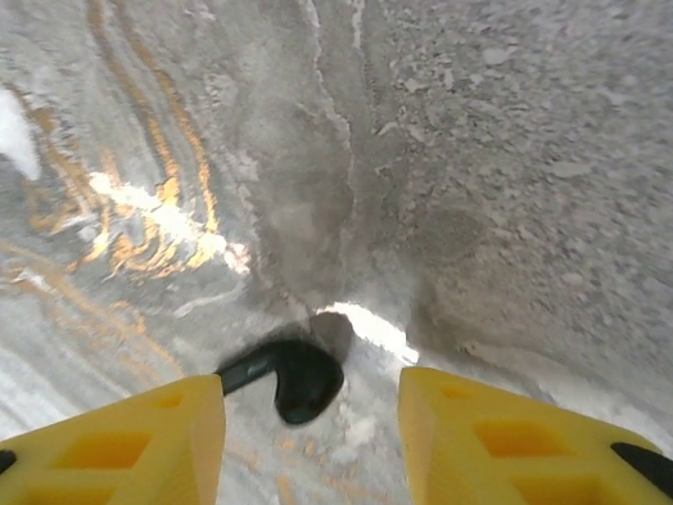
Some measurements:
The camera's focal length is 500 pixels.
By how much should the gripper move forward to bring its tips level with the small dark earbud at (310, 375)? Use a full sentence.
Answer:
In the gripper's forward direction, the gap from the tips to the small dark earbud at (310, 375) measures 1 centimeter.
